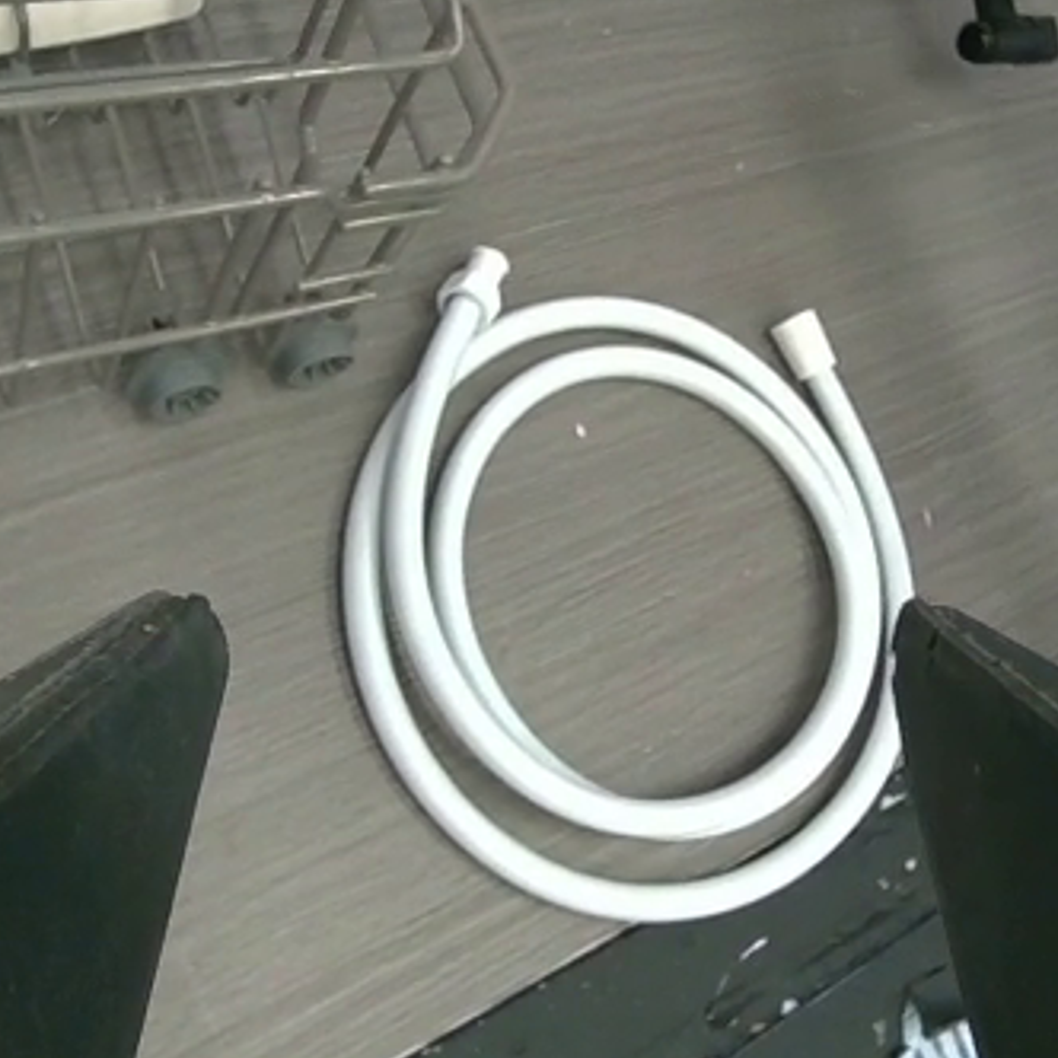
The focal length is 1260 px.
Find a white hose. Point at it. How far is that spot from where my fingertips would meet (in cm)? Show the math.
Where the fingertips would meet: pixel (554, 616), depth ≈ 14.9 cm
White hose: pixel (399, 565), depth ≈ 45.5 cm
Forward = object depth - fingertip depth = 45.5 - 14.9 = 30.6 cm
Right of the fingertips ≈ -6.3 cm
Down from the fingertips ≈ 1.9 cm
Straight-line distance = √(forward² + right² + down²) = √(30.6² + (-6.3)² + 1.9²) = 31.3 cm
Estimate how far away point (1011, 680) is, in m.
0.11
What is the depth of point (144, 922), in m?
0.12
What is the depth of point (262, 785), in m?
0.44
